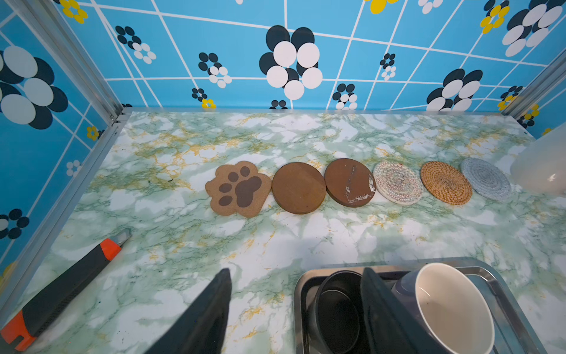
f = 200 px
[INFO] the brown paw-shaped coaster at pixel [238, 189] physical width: 0.112m
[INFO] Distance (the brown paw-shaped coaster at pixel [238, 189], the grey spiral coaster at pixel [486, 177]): 0.558m
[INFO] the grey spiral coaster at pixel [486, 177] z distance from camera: 0.459m
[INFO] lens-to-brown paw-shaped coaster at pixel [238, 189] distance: 0.388m
